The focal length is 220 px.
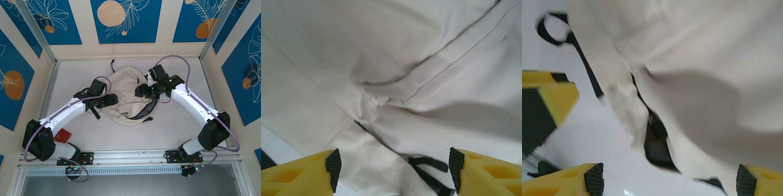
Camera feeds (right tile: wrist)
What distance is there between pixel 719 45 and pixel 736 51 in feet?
0.050

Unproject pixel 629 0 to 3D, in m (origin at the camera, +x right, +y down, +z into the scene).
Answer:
(-0.023, -0.100, 0.226)

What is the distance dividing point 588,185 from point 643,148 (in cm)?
18.9

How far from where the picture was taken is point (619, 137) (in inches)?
15.04

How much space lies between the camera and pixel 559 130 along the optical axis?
1.617 ft

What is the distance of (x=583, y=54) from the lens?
15.88 inches

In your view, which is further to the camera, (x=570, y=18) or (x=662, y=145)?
(x=570, y=18)

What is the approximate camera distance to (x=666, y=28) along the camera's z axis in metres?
0.205

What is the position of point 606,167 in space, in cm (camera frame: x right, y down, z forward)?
(-8.4, 13.0, 41.5)

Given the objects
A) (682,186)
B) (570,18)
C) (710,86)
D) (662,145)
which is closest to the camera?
(710,86)

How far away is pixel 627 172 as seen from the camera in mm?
384

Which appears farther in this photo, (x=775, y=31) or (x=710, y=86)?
(x=710, y=86)

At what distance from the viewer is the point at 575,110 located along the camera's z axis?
1.467ft

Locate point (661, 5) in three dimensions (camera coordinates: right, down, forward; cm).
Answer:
(0.8, -8.6, 20.3)

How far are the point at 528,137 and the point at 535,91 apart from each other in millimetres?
36

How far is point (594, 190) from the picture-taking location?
8.7cm

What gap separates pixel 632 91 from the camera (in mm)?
306

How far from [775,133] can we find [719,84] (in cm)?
6.1

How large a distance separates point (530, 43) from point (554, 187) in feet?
1.712

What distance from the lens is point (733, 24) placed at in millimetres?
167

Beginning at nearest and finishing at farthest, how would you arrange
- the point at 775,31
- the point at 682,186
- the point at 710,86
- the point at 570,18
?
the point at 775,31, the point at 710,86, the point at 682,186, the point at 570,18

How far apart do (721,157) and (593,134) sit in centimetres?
29.5

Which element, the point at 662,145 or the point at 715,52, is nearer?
the point at 715,52
